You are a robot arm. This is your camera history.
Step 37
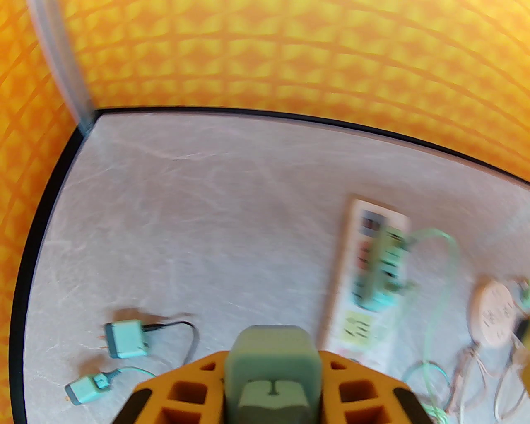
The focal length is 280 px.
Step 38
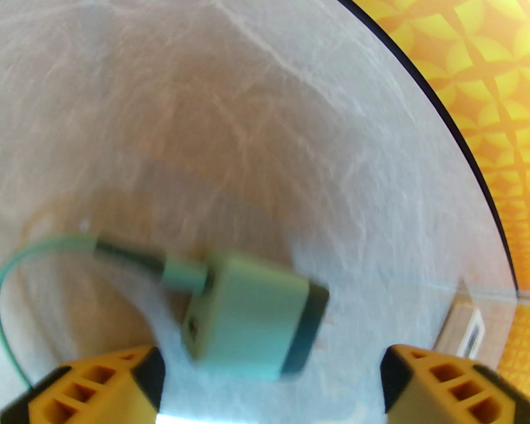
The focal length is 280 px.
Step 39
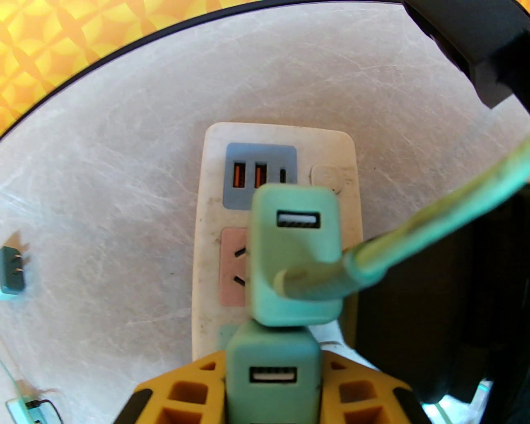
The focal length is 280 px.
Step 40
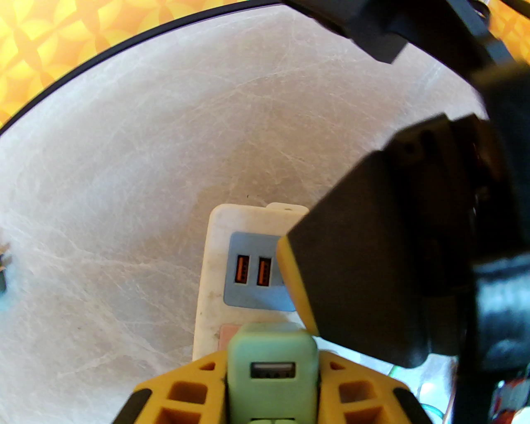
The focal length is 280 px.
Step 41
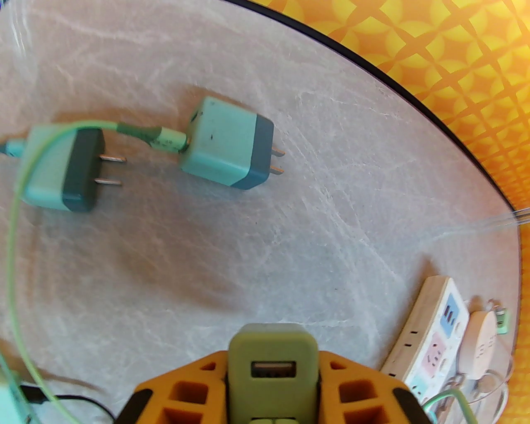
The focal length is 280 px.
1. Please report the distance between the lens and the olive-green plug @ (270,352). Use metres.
The depth is 0.078 m.
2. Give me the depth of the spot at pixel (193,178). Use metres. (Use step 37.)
It's about 0.366 m away.
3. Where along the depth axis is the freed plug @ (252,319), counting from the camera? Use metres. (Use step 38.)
It's about 0.087 m away.
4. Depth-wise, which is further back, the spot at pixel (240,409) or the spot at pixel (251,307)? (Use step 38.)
The spot at pixel (240,409) is farther.
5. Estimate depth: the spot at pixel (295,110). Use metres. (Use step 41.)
Depth: 0.201 m.
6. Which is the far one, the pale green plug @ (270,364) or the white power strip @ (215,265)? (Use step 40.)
Looks like the white power strip.
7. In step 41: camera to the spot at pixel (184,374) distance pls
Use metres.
Its depth is about 0.072 m.
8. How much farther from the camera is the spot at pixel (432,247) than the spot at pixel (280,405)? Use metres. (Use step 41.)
By about 0.178 m.
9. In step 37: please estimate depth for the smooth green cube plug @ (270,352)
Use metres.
Looks like 0.064 m.
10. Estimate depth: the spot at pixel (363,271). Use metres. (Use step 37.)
Somewhere near 0.290 m.
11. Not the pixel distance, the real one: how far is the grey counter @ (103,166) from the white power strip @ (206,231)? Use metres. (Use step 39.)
About 0.127 m apart.
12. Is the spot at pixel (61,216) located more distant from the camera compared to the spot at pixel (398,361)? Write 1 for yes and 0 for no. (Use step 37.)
1
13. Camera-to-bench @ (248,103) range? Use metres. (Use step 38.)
Close to 0.114 m.
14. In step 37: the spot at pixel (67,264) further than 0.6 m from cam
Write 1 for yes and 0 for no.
0
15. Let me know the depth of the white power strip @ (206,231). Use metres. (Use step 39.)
The camera is 0.119 m from the white power strip @ (206,231).
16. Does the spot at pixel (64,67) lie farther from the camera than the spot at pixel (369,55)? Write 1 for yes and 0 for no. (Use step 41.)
0
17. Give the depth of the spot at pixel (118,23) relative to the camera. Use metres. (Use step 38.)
Its depth is about 0.083 m.
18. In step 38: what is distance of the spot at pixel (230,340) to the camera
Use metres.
The spot at pixel (230,340) sits about 0.084 m away.
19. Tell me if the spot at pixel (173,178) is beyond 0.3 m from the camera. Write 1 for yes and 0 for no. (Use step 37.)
1
